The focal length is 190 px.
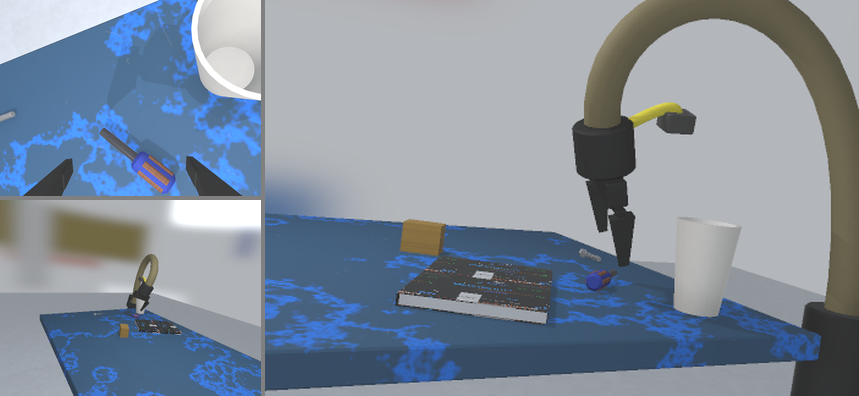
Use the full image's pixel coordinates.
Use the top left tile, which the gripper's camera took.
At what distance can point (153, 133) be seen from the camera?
0.208 m

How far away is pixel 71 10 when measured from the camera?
1236mm

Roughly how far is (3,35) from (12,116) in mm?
1445

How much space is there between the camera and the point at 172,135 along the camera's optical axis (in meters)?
0.203

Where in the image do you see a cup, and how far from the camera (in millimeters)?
(228, 47), 190 millimeters

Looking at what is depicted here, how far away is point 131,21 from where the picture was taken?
0.225 meters

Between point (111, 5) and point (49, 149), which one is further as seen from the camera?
point (111, 5)

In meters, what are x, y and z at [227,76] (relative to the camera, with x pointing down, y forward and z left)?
(-0.021, 0.189, -0.096)

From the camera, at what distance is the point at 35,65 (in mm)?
259

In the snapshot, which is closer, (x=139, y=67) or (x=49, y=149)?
(x=139, y=67)

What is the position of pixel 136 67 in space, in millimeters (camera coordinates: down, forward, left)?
(-35, 219, -7)

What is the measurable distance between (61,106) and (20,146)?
0.080m

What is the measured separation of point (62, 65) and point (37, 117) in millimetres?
77

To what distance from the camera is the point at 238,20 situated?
0.147 metres

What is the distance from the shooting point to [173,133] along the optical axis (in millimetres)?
202

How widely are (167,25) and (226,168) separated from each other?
0.529 feet

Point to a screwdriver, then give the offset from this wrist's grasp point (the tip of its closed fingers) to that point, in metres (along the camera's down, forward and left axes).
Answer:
[144, 164], offset (0.010, 0.026, -0.014)

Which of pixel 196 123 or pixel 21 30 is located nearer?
pixel 196 123

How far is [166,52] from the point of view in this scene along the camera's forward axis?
0.693 feet
